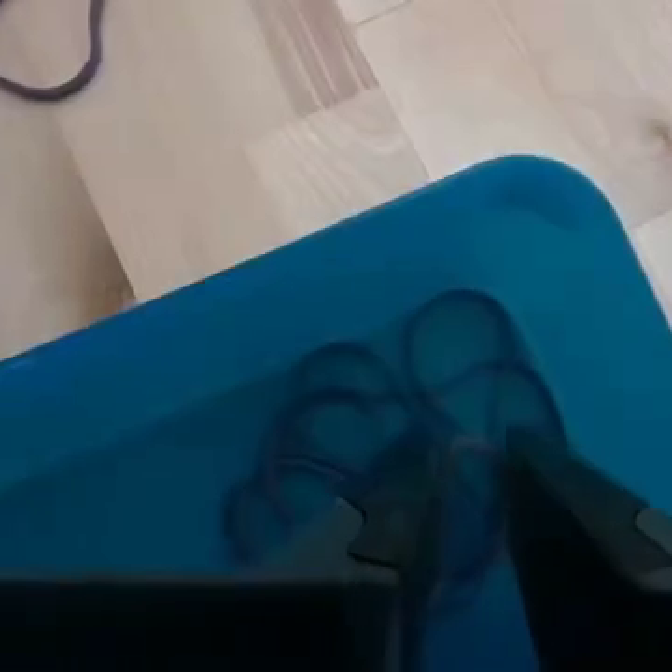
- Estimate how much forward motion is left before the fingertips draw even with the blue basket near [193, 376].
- 0.7 cm.
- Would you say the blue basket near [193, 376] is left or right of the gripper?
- Left.
